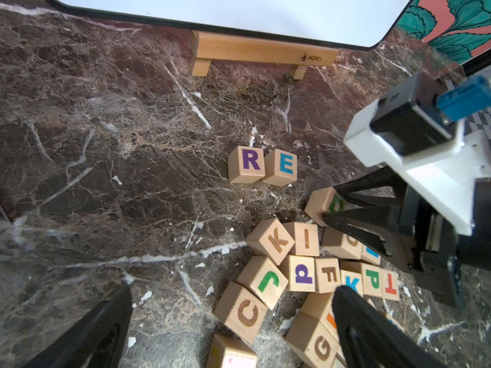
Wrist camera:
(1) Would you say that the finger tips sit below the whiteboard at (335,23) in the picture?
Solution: Yes
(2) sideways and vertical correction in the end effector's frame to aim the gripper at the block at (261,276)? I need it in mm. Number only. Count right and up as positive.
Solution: 29, -65
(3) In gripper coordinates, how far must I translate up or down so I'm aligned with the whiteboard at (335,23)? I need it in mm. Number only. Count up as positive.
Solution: 133
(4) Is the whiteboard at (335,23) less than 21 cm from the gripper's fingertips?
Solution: No
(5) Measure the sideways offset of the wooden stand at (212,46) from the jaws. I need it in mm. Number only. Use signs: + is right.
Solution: -15
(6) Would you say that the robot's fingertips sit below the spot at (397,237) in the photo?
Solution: Yes
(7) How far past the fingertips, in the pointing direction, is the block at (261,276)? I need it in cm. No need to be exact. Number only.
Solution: 6
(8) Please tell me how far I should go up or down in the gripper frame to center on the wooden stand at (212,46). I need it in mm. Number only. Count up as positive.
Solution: 104
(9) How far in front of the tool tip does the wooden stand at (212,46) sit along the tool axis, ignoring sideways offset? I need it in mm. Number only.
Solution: 166
